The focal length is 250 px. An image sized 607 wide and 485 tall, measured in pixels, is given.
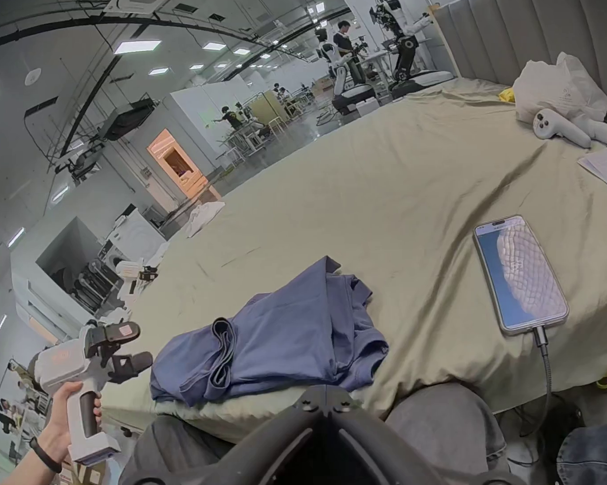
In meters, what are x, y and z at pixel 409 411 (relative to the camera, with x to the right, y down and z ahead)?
(0.092, 0.147, 0.173)

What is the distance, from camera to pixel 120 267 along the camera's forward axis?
100.0cm

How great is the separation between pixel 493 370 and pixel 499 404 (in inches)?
3.50

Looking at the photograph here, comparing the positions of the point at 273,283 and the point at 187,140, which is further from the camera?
the point at 187,140

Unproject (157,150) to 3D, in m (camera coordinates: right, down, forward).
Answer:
(-4.524, -2.944, 6.750)

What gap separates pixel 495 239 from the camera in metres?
0.240

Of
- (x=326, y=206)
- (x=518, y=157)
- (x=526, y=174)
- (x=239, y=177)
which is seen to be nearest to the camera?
(x=526, y=174)

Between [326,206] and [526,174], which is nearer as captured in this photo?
[526,174]

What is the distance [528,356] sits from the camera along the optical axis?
0.149m

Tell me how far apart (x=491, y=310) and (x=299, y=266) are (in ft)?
0.998

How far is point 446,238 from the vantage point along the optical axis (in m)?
0.291

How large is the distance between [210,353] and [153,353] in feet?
1.045

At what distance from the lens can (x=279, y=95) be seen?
6304 mm

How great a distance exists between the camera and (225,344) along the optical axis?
0.339 meters

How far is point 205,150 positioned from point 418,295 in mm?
7787

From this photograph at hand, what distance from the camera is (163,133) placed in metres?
6.514

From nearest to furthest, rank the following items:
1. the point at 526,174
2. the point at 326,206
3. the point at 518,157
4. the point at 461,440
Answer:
the point at 461,440 → the point at 526,174 → the point at 518,157 → the point at 326,206

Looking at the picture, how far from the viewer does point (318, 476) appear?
0.068 meters

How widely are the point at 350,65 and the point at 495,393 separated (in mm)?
4452

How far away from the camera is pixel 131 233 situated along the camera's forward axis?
8.387 feet

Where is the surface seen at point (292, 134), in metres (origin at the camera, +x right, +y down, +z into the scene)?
(-0.260, -2.331, 5.176)

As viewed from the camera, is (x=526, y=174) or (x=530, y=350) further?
(x=526, y=174)

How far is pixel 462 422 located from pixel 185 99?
8164mm
